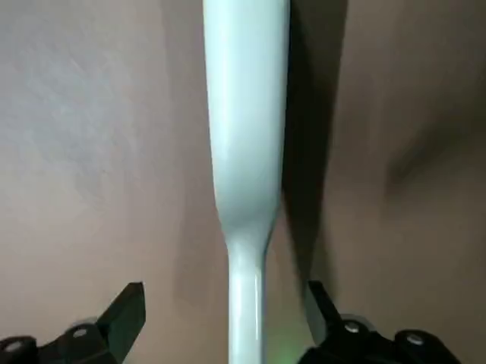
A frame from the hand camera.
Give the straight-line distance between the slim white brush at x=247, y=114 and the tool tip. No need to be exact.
Around 9 cm to the slim white brush at x=247, y=114.

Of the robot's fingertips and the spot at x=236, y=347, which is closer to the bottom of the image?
The spot at x=236, y=347 is nearer the bottom of the image than the robot's fingertips.

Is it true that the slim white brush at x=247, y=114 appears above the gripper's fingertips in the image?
Yes.

